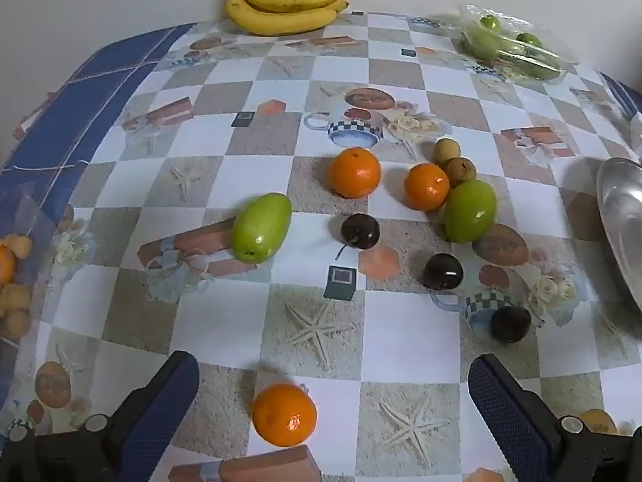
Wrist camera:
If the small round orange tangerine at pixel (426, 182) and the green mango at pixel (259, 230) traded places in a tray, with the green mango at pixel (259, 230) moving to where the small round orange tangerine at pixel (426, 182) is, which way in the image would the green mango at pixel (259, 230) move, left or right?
right
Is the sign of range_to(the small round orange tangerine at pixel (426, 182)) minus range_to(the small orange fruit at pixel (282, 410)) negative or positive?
positive
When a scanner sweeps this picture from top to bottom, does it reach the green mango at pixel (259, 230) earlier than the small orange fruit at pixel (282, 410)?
yes
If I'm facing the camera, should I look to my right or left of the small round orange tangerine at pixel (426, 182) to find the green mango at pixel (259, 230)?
right
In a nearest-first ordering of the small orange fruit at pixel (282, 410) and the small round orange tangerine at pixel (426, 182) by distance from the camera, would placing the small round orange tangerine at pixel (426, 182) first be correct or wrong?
wrong
